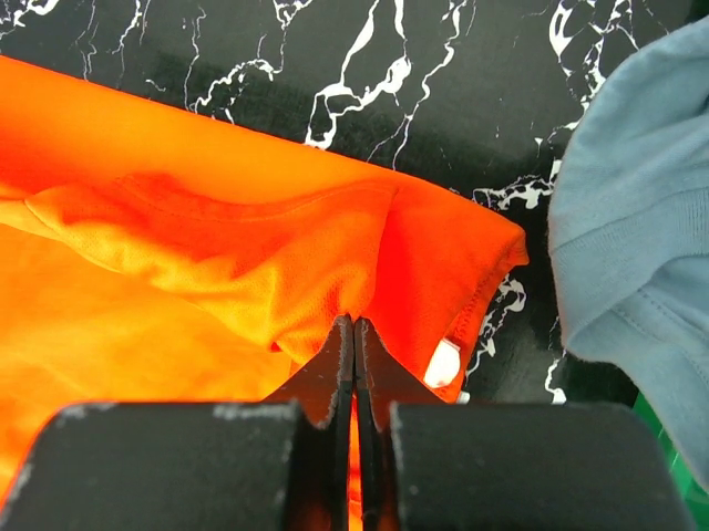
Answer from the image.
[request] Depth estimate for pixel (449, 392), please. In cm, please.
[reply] around 24.0 cm
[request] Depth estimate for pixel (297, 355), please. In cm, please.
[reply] around 17.5 cm
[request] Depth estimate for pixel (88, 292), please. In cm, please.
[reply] around 26.3 cm
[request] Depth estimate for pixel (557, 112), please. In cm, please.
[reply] around 23.1 cm
